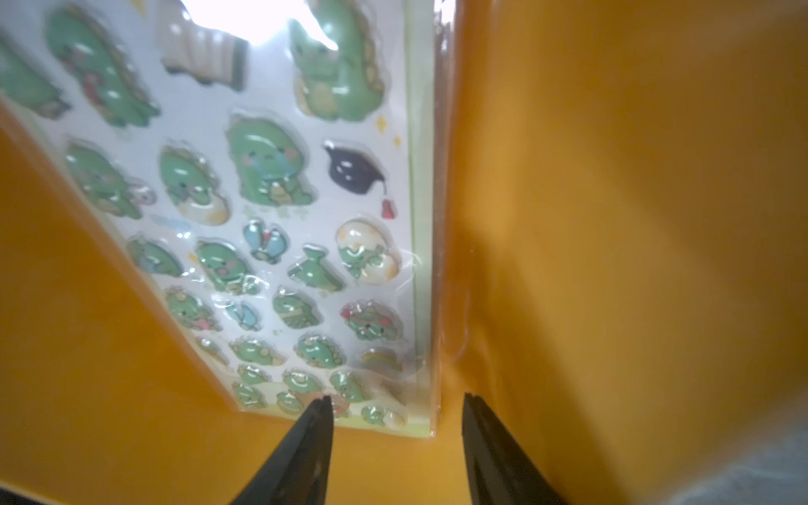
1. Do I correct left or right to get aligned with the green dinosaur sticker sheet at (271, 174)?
left
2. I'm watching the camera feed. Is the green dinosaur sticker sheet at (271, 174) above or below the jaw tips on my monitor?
above
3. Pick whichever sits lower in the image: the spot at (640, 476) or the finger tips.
the spot at (640, 476)
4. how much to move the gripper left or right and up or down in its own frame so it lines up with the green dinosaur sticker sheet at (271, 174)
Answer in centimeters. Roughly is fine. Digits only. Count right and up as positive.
-3, 7
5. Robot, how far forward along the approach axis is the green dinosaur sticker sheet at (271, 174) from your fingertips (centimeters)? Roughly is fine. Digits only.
1
